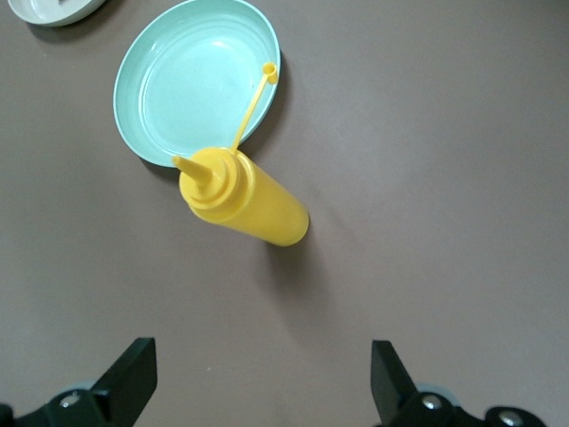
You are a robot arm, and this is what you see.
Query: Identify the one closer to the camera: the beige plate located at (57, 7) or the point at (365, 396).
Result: point at (365, 396)
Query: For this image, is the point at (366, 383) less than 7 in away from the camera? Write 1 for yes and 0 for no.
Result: 0
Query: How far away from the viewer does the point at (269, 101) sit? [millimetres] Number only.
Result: 348
